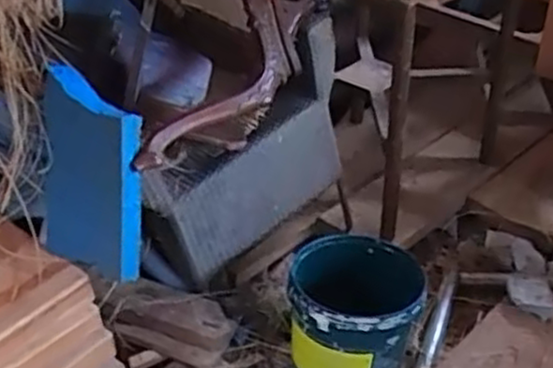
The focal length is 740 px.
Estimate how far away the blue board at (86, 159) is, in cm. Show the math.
Edges: (79, 72), (79, 262)
Actual size ≈ 37.9 cm
Apparent size = 262 − 72 = 190 px
Depth = focal length × actual size / apparent size = 740 × 37.9 / 190 = 147.6 cm
